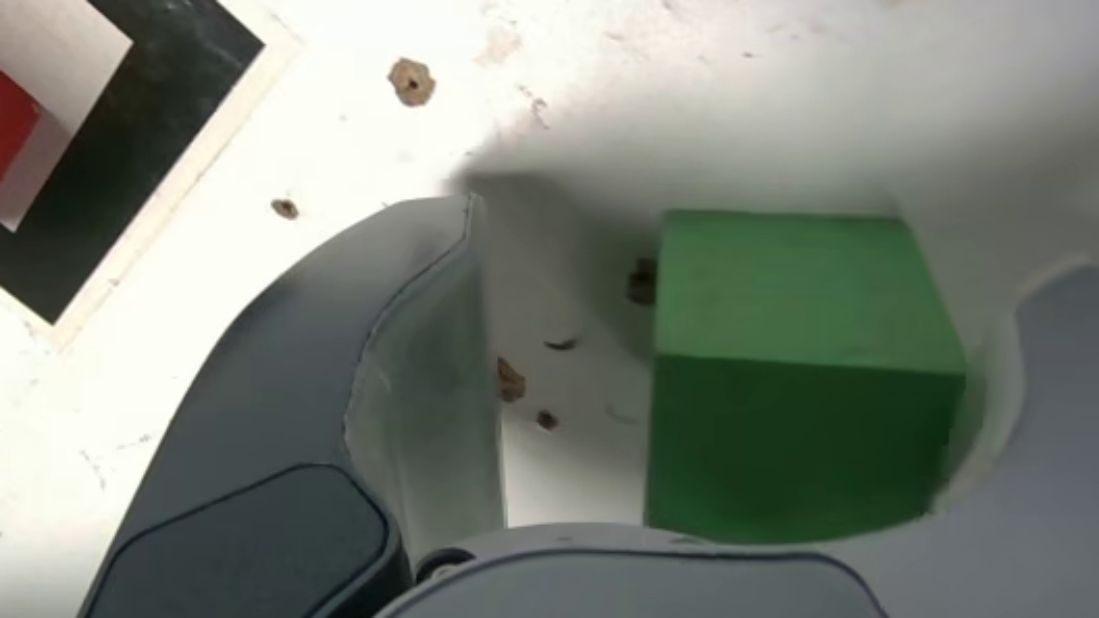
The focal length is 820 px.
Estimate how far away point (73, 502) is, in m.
0.232
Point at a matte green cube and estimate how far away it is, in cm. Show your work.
Pixel: (806, 383)
Edges: (655, 374), (967, 383)
Size in the image = sqrt((967 - 655)^2 + (383 - 374)^2) = 312 px
Actual size: about 3.9 cm
Depth = focal length * actual size / size in the image = 820 * 3.9 / 312 = 10.2 cm
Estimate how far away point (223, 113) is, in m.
0.150
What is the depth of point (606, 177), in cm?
14.0
